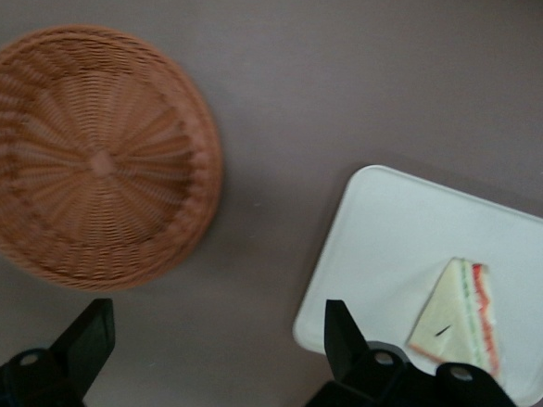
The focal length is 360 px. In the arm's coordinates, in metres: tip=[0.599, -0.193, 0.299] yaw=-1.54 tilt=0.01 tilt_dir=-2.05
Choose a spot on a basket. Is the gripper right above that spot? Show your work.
Basket: pixel (89, 157)
Where the gripper would land: (236, 191)
Offset right in the image ≈ -0.175 m
Offset up in the image ≈ 0.046 m
Image right, in the arm's axes = (cos(yaw), sin(yaw)) = (cos(-1.54), sin(-1.54)) = (0.031, -1.000)
Image up, in the arm's axes = (-sin(yaw), cos(yaw)) = (1.000, 0.031)
Move = offset right × image right + offset up × image up = -0.175 × (0.031, -1.000) + 0.046 × (1.000, 0.031) = (0.041, 0.176) m
Goal = tip + move = (0.599, -0.193) + (0.041, 0.176) = (0.640, -0.017) m
Length of the move = √(0.041² + 0.176²) = 0.181 m
Lined up (within 0.02 m)? 0.181 ≥ 0.02, so no
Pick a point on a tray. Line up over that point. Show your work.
Tray: pixel (385, 239)
Where the gripper would land: (236, 191)
Offset right in the image ≈ 0.192 m
Offset up in the image ≈ -0.066 m
Image right, in the arm's axes = (cos(yaw), sin(yaw)) = (cos(-1.54), sin(-1.54)) = (0.031, -1.000)
Image up, in the arm's axes = (-sin(yaw), cos(yaw)) = (1.000, 0.031)
Move = offset right × image right + offset up × image up = 0.192 × (0.031, -1.000) + (-0.066) × (1.000, 0.031) = (-0.060, -0.194) m
Goal = tip + move = (0.599, -0.193) + (-0.060, -0.194) = (0.539, -0.387) m
Length of the move = √((-0.060)² + (-0.194)²) = 0.203 m
Lined up to begin with (within 0.02 m)? 0.203 ≥ 0.02, so no
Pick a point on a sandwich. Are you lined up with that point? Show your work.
Sandwich: pixel (459, 319)
Where the gripper would land: (236, 191)
Offset right in the image ≈ 0.265 m
Offset up in the image ≈ -0.148 m
Image right, in the arm's axes = (cos(yaw), sin(yaw)) = (cos(-1.54), sin(-1.54)) = (0.031, -1.000)
Image up, in the arm's axes = (-sin(yaw), cos(yaw)) = (1.000, 0.031)
Move = offset right × image right + offset up × image up = 0.265 × (0.031, -1.000) + (-0.148) × (1.000, 0.031) = (-0.140, -0.270) m
Goal = tip + move = (0.599, -0.193) + (-0.140, -0.270) = (0.459, -0.463) m
Length of the move = √((-0.140)² + (-0.270)²) = 0.304 m
Lined up (within 0.02 m)? 0.304 ≥ 0.02, so no
